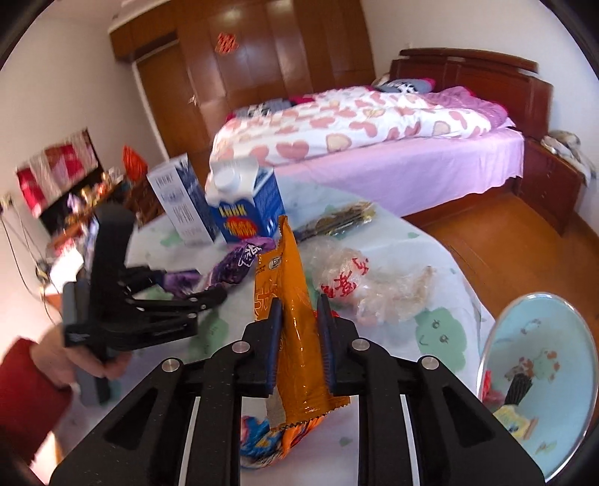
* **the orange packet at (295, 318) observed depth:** 108 millimeters.
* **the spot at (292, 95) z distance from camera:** 2749 millimeters.
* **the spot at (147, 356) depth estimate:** 191 millimeters.
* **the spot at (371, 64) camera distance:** 2599 millimeters.
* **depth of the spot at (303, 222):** 300 millimeters.
